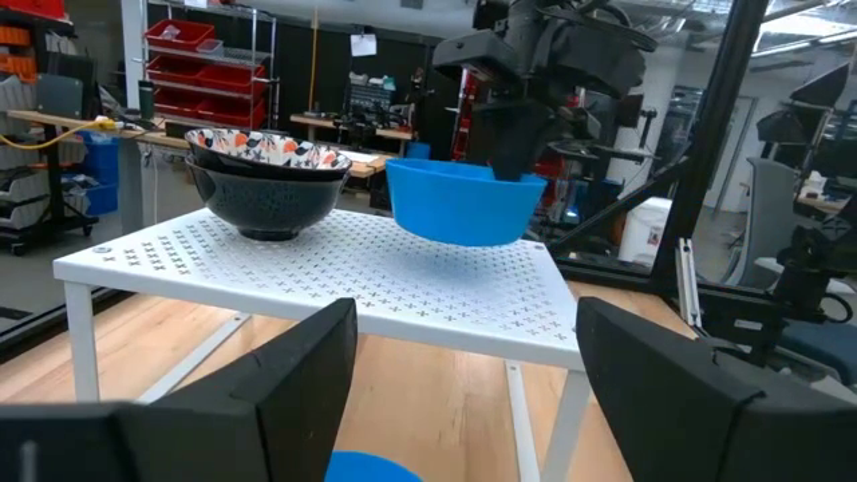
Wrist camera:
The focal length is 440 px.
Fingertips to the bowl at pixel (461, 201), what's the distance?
178 mm
